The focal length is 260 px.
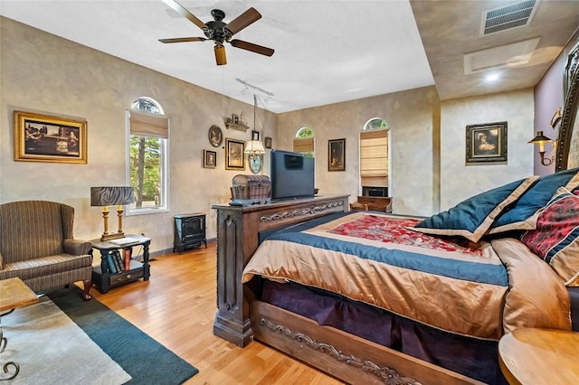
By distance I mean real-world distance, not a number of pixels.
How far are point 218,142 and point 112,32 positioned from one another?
254cm

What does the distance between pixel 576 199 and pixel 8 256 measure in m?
4.56

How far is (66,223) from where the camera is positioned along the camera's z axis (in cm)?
303

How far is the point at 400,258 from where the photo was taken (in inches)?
54.8

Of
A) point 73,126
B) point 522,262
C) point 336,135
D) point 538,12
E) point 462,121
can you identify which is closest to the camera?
point 522,262

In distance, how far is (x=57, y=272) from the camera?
2.56 m

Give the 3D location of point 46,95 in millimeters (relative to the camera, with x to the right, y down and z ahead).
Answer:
(-3077, -1232, 3232)

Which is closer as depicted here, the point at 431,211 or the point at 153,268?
the point at 153,268

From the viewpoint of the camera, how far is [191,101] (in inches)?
193

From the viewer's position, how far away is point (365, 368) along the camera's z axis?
150 cm

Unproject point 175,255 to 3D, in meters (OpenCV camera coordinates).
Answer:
(-2.00, 1.10, 4.46)

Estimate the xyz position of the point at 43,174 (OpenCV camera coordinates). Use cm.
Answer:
(-310, -22, 322)

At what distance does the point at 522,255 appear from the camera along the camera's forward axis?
1208 millimetres

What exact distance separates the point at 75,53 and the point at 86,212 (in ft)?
7.10

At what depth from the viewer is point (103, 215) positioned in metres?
3.48

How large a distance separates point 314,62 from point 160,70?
8.43 ft

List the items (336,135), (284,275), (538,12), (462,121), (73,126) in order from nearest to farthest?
(284,275) < (538,12) < (73,126) < (462,121) < (336,135)

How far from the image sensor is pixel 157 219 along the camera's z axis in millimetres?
4410

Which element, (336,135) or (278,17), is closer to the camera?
(278,17)

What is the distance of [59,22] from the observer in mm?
3004

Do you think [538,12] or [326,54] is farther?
[326,54]

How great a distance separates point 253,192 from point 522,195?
183cm

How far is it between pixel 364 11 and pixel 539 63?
2346 mm
